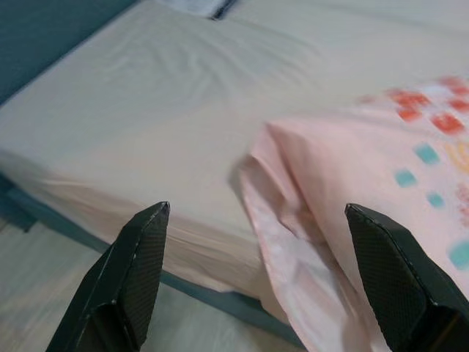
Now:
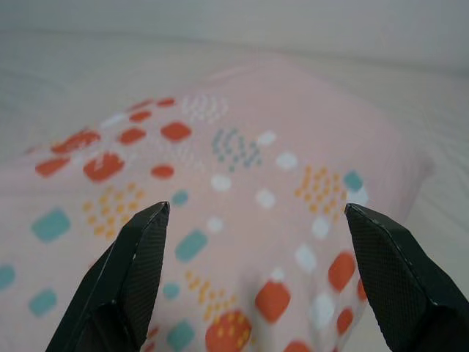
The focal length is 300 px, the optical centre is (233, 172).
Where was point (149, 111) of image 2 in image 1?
[466, 88]
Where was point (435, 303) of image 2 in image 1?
on the gripper
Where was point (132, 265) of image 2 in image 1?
on the gripper
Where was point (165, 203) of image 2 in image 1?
on the gripper
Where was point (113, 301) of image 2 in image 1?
on the gripper
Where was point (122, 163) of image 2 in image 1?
[461, 125]
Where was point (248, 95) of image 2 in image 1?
out of view
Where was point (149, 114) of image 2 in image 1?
[467, 91]
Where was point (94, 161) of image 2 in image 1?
[439, 118]
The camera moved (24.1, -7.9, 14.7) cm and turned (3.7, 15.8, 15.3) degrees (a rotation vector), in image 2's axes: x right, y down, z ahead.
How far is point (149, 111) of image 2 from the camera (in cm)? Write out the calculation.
In image 1: (466, 88)
Lens distortion: small
With the camera's turn undone = (466, 88) rotated by (-3.7, -15.8, -15.3) degrees = (330, 79)
Parallax in x = 330 − 149 = 181 px
Pixels from centre = 330 − 233 = 97 px
Depth = (focal length × move right − pixels from centre × move ahead) / parallax = (300 × 24.1 − 97 × 14.7) / 181 = (7230 − 1425.9) / 181 = 5804.1 / 181 = 32.1 cm
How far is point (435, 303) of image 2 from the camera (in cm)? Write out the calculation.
In image 1: it moves with the camera, so can't triangulate
Depth ≈ 6.4 cm
